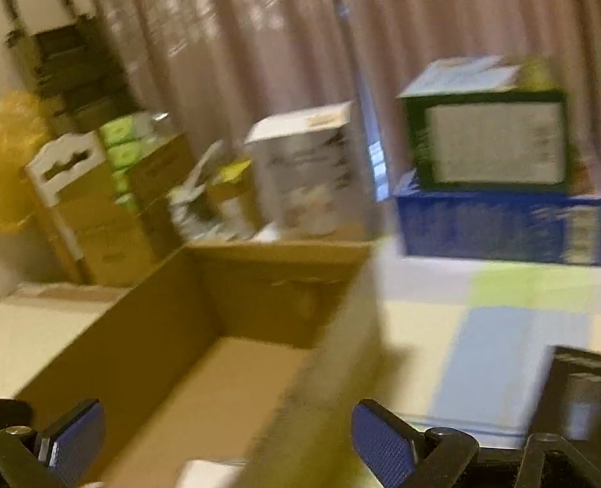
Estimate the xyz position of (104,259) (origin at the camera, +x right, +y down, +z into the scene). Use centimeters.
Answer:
(-57.6, 4.0, 132.0)

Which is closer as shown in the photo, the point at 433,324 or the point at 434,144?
the point at 433,324

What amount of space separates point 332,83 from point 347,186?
1073 mm

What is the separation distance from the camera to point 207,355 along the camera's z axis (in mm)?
532

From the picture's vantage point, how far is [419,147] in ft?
1.827

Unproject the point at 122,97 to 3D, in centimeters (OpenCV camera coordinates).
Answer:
(-76.2, -66.4, 193.3)

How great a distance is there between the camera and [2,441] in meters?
0.074

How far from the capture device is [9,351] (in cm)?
116.6

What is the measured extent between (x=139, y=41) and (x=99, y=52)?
0.647ft

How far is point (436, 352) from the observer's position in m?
0.464

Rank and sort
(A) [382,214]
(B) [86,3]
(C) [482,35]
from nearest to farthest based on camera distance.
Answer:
(A) [382,214] → (C) [482,35] → (B) [86,3]

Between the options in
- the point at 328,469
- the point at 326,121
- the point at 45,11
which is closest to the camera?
the point at 328,469

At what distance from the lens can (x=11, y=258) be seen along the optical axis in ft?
5.056

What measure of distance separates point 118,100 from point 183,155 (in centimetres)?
72.6

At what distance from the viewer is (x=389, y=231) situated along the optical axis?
710 mm

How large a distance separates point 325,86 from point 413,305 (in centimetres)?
126.1

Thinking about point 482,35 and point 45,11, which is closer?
point 482,35

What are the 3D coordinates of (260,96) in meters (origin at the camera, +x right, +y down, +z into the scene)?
(-0.140, -0.560, 1.741)

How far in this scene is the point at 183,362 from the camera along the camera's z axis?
1.641 feet

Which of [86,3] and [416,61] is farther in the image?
[86,3]

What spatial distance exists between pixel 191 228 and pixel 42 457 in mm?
1230

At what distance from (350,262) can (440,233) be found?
219 mm

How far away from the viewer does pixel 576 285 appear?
0.498m
